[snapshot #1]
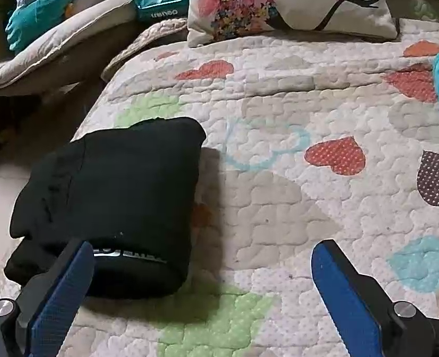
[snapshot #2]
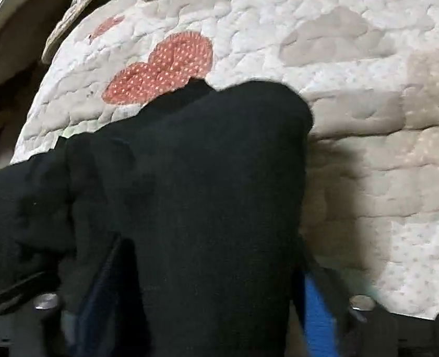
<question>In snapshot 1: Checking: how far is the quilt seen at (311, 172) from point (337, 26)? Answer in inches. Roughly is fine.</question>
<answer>approximately 12 in</answer>
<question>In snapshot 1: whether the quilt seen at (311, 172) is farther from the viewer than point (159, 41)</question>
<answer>no</answer>
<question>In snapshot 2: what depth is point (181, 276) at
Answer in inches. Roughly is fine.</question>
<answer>approximately 4 in</answer>
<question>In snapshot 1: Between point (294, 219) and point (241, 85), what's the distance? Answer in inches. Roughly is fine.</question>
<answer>approximately 9 in</answer>
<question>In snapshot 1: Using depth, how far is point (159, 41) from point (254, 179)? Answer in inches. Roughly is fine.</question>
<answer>approximately 17 in</answer>
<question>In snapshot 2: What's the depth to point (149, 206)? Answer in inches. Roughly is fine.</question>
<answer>approximately 4 in</answer>
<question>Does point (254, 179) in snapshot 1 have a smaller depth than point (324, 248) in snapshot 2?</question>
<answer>no</answer>
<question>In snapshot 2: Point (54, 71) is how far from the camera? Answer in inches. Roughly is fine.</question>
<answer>approximately 12 in</answer>
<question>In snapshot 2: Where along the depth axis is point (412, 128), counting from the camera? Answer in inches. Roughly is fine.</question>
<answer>approximately 5 in</answer>
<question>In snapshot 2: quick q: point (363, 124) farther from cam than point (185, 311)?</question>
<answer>yes</answer>
